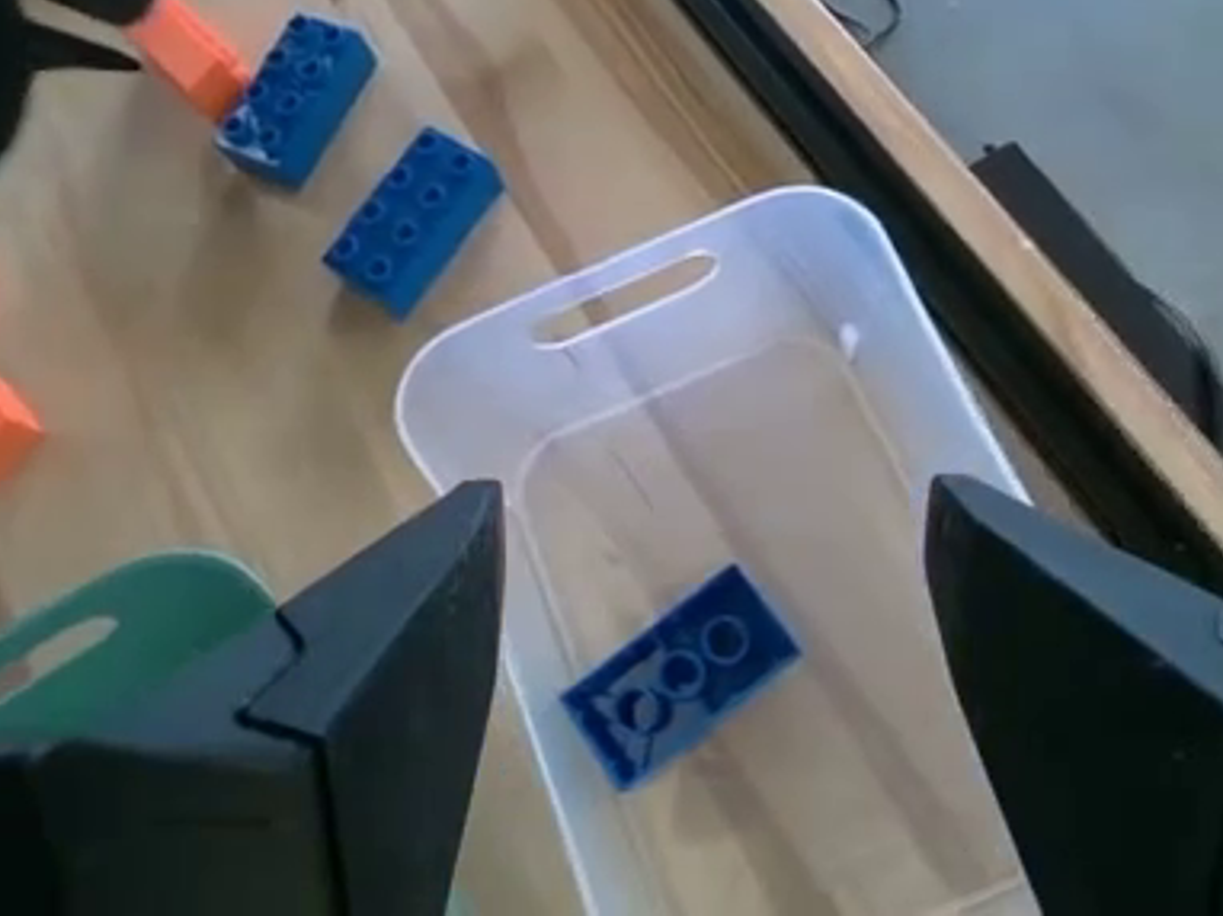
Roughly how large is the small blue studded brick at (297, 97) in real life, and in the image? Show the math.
Physical span ~ 6.7 cm
Opposite edges: (251, 174), (341, 27)
Span in pixels = sqrt((341 - 251)**2 + (174 - 27)**2) = 172 px
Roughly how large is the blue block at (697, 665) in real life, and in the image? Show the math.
Physical span ~ 6.3 cm
Opposite edges: (594, 747), (770, 609)
Span in pixels = sqrt((770 - 594)**2 + (747 - 609)**2) = 224 px
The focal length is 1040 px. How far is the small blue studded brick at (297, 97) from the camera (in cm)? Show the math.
Depth = focal length * physical span / span in pixels = 1040 * 6.7 / 172 = 40.5 cm
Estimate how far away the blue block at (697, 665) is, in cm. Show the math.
Depth = focal length * physical span / span in pixels = 1040 * 6.3 / 224 = 29.2 cm
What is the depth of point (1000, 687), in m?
0.088
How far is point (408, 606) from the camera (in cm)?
7.6
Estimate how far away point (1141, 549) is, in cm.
30.6
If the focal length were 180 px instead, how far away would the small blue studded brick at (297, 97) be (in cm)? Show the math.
Depth = focal length * physical span / span in pixels = 180 * 6.7 / 172 = 7.0 cm
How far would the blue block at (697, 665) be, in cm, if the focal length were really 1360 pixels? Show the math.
Depth = focal length * physical span / span in pixels = 1360 * 6.3 / 224 = 38.2 cm
